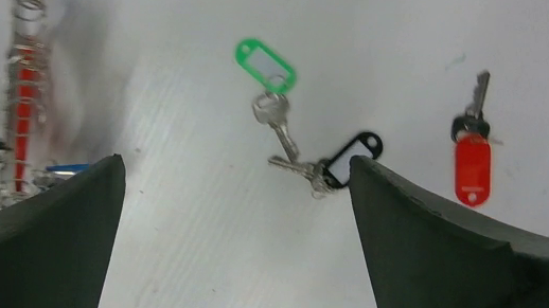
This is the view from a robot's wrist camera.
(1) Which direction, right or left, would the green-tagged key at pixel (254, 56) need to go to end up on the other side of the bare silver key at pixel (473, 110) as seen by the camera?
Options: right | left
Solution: right
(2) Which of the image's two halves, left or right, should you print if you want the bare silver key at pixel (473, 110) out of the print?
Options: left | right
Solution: left
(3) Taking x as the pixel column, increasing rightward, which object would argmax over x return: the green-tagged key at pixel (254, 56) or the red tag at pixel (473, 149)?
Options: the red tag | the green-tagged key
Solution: the red tag
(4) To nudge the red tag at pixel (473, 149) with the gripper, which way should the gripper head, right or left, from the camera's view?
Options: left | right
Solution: right
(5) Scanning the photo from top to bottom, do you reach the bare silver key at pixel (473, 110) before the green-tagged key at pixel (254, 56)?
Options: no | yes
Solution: no
